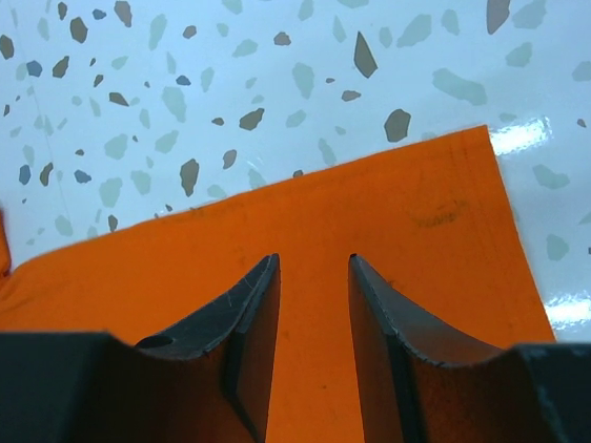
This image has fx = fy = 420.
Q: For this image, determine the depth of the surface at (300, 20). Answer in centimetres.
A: about 24.7 cm
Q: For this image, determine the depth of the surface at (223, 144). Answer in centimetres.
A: about 27.1 cm
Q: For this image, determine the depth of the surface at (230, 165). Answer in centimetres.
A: about 27.0 cm
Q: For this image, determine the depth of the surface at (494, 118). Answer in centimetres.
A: about 21.6 cm
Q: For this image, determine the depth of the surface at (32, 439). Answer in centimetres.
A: about 3.0 cm
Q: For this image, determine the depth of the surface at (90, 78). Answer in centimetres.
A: about 30.1 cm
